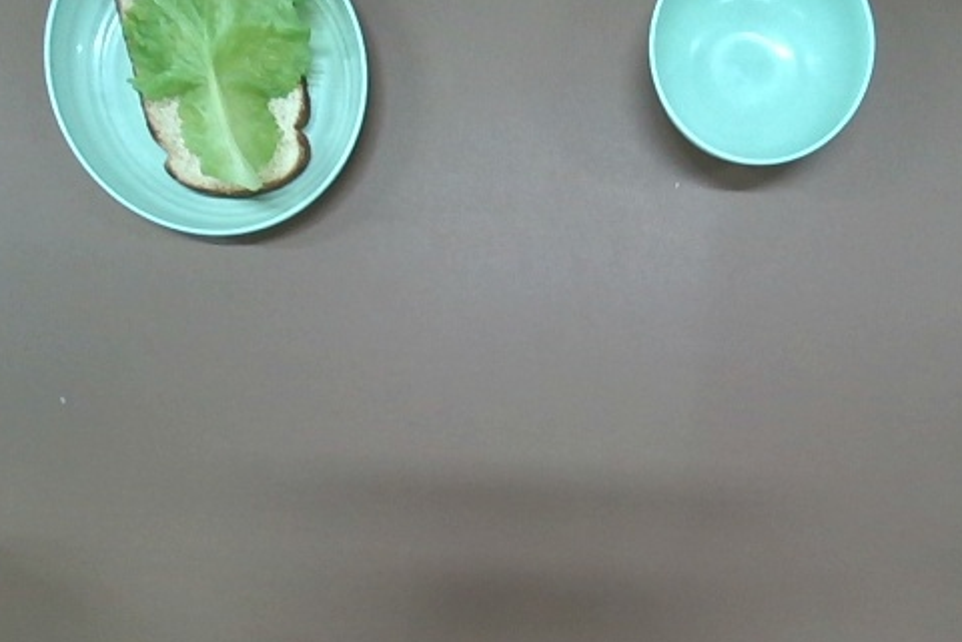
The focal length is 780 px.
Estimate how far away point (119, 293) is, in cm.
52.5
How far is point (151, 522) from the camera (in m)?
0.548
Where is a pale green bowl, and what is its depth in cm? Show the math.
Pixel: (760, 29)
Edges: (650, 56), (872, 56)
Size in the image = 872 - 650 = 222 px
Real size ≈ 13.6 cm
Distance from the camera = focal length · real size / size in the image = 780 · 13.6 / 222 = 47.8 cm
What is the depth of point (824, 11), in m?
0.483
